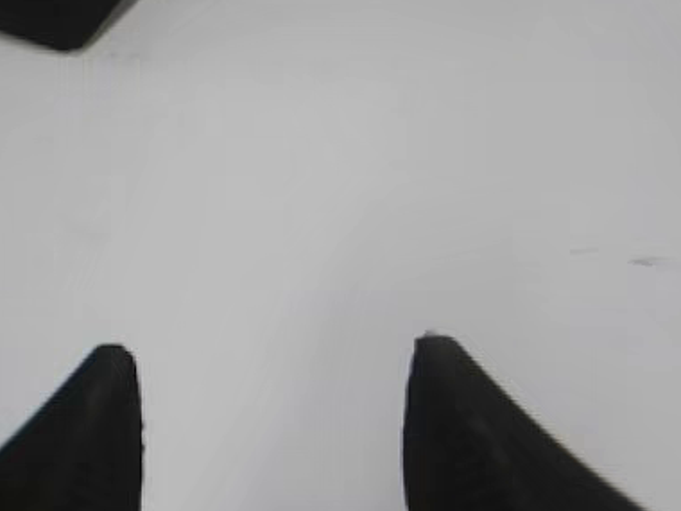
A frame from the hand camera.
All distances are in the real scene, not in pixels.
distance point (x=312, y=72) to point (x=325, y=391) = 0.158m
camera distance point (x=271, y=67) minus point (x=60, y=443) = 0.321m
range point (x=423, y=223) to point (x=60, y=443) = 0.293m
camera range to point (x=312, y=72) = 0.410m
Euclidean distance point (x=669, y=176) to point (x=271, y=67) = 0.185m
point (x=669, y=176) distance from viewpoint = 0.397m
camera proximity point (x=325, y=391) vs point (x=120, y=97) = point (x=325, y=391)
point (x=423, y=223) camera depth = 0.372m
